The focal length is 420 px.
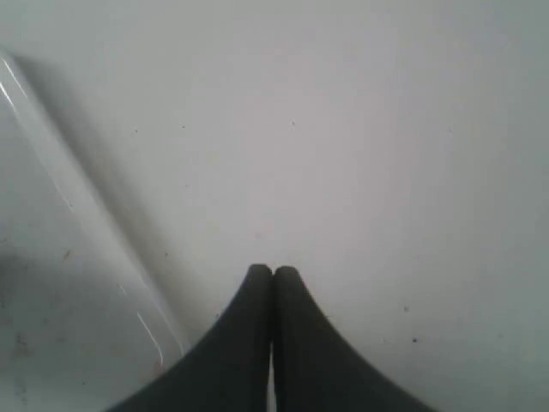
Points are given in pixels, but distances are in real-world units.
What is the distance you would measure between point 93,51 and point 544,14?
34.0 cm

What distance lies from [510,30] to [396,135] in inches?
5.22

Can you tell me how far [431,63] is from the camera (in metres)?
0.310

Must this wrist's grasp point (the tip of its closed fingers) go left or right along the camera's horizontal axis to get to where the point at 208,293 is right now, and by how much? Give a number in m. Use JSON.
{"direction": "left", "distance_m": 0.038}

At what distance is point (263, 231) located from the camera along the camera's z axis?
264 millimetres

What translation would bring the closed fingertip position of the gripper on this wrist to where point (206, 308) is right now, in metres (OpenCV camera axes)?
(-0.039, 0.039, 0.128)

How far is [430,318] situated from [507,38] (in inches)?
8.64

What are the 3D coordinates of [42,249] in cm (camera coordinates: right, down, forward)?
(-13.3, 3.5, 24.7)

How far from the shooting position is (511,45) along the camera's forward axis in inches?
12.70

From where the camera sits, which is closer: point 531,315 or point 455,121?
point 531,315

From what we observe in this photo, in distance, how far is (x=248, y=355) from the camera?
7.4 centimetres

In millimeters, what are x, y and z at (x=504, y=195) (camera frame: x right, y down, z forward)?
(157, 5, 288)

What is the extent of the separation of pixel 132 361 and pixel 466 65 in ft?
0.977

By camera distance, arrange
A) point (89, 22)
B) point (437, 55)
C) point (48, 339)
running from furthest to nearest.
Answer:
point (437, 55) → point (89, 22) → point (48, 339)

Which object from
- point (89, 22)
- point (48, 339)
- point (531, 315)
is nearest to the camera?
point (48, 339)

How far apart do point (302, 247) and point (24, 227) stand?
16.4 centimetres

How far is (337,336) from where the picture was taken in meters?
0.083

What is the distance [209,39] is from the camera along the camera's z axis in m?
0.296

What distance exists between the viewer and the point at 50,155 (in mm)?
259

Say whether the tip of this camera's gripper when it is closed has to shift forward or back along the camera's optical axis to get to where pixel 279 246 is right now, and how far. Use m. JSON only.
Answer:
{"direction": "forward", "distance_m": 0.142}

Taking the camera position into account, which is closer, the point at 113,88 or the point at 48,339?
the point at 48,339

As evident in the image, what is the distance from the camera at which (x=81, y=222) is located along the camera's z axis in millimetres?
252

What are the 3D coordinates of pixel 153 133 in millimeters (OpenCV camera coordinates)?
(-77, -35, 273)

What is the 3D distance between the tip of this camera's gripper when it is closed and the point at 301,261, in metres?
0.143

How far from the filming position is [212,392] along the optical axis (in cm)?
6.2

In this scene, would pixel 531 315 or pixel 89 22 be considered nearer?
pixel 531 315

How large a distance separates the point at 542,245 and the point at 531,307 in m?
0.042
